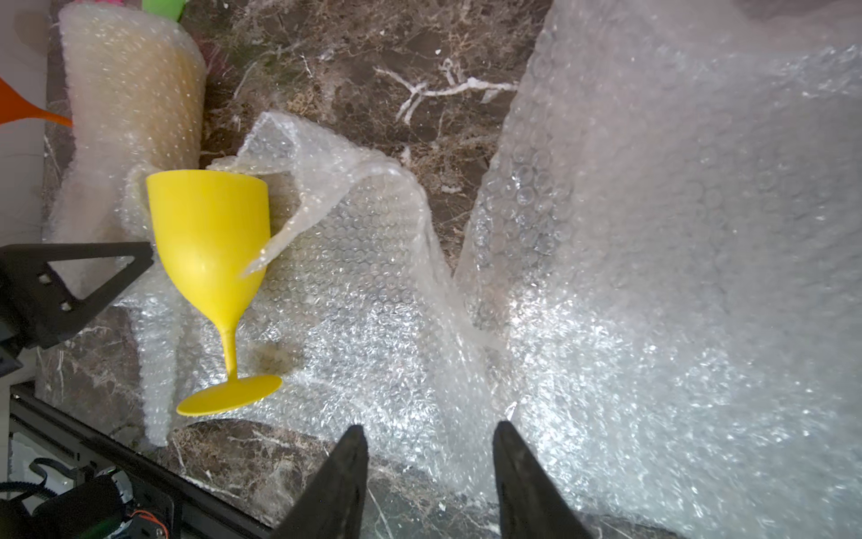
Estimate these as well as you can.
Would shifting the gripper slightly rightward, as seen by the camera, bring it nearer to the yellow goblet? no
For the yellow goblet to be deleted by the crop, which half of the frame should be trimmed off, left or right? left
